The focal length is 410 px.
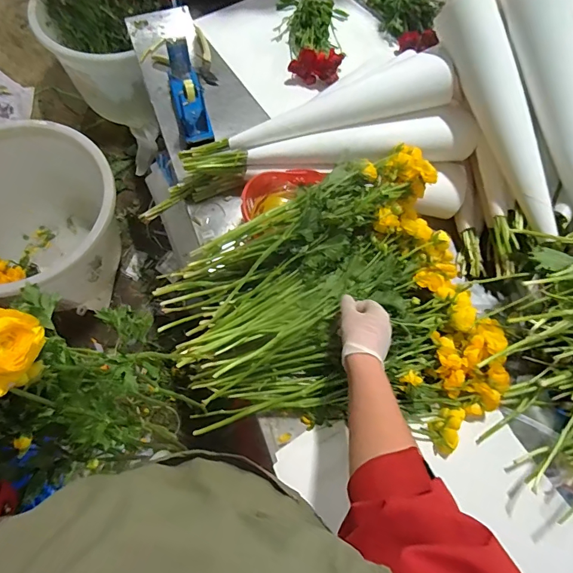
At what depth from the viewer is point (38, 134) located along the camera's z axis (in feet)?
4.122

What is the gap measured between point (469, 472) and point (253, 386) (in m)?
0.353

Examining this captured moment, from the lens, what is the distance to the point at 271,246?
2.189ft

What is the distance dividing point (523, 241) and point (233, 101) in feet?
2.136

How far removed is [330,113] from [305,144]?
0.068m

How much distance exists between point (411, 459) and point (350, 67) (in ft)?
2.893

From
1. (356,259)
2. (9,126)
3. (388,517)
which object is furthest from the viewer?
(9,126)

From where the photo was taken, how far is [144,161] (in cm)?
160.3

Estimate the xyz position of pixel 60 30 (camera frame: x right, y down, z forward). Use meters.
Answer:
(-0.902, -1.021, 1.575)

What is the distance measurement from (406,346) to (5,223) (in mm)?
1480

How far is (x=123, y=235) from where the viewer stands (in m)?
1.598

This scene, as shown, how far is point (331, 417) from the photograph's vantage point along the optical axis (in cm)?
66.1

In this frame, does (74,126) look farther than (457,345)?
Yes

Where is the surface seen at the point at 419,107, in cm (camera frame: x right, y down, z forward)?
(23.0, -31.3, 73.7)

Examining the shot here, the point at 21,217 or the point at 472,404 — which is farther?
the point at 21,217

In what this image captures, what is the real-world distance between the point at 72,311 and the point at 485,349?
127.6cm

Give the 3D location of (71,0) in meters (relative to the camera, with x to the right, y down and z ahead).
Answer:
(-0.839, -1.118, 1.544)

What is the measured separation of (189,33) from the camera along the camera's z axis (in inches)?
39.88

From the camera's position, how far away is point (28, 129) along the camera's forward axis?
1.224 m

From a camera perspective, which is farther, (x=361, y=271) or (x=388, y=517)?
(x=361, y=271)

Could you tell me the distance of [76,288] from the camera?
1244mm

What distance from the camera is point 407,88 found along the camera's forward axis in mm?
719

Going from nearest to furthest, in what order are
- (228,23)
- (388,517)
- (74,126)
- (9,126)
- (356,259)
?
(388,517) → (356,259) → (228,23) → (9,126) → (74,126)
